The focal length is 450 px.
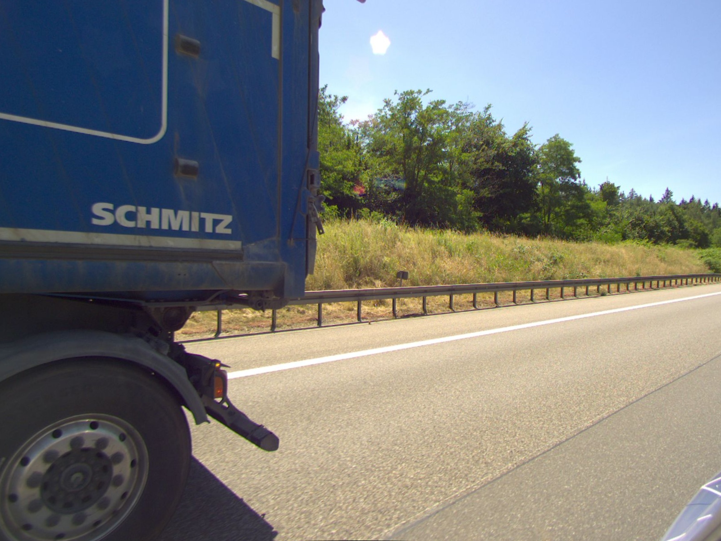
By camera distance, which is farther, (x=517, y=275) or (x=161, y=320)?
(x=517, y=275)

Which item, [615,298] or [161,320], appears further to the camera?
[615,298]

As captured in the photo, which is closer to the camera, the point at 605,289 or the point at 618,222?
the point at 605,289

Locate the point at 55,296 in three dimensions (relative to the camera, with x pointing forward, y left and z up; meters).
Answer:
(2.27, 1.55, -0.13)

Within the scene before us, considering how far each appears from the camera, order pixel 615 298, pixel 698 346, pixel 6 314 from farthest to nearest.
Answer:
pixel 615 298
pixel 698 346
pixel 6 314

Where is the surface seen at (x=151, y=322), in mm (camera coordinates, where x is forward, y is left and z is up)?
(2579, 1205, -286)

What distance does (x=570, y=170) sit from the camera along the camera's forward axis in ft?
158

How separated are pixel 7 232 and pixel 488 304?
1547cm

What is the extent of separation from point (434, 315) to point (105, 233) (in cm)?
1168

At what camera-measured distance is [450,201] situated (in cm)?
3014

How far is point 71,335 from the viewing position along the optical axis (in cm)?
238

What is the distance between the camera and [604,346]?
26.4ft

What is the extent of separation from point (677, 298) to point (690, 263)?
29.1 m

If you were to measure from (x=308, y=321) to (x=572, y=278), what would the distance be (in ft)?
58.5

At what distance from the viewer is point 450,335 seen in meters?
9.77

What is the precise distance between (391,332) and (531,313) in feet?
18.9

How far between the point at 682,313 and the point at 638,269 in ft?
65.9

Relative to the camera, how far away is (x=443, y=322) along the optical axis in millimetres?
11583

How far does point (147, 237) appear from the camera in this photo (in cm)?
205

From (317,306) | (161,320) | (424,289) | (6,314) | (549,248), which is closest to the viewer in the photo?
(6,314)

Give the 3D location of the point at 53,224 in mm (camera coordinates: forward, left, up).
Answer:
(1851, 1276, 185)

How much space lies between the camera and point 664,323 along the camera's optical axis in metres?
11.1

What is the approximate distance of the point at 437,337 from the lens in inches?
371
